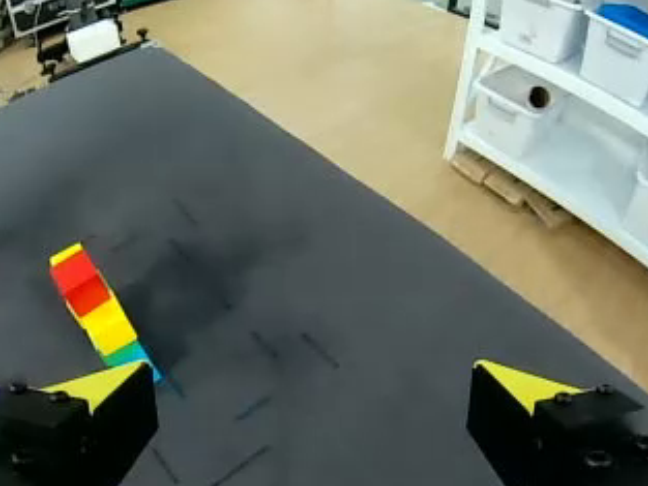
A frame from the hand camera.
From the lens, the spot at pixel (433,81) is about 2.15 m away.
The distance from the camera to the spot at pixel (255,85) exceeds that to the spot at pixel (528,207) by 0.57 m.
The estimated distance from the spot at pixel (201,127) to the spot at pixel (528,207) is 1.32 m.
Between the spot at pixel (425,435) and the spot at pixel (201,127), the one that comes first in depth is the spot at pixel (425,435).
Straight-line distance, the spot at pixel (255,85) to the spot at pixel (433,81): 0.93 m.
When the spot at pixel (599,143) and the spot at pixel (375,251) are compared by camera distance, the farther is the spot at pixel (599,143).
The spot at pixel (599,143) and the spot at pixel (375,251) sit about 1.59 m from each other.
